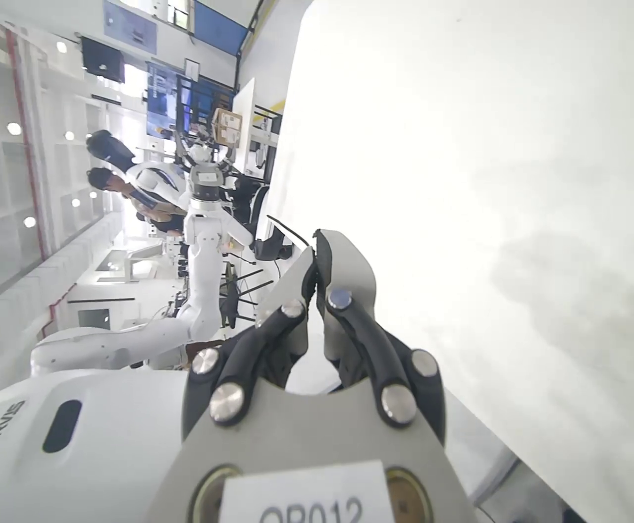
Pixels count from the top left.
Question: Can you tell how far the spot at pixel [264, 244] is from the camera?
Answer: Roughly 2.00 meters

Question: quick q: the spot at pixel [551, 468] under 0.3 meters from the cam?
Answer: Yep

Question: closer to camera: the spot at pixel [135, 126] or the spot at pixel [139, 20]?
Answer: The spot at pixel [139, 20]

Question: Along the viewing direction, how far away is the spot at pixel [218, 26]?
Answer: Roughly 3.46 meters

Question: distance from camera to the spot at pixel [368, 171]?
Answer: Roughly 0.35 meters

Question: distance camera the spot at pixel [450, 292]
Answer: Roughly 0.23 meters

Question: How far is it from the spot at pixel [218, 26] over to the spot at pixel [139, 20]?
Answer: Roughly 1.42 meters

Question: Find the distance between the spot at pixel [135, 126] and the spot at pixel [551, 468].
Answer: Roughly 6.40 meters

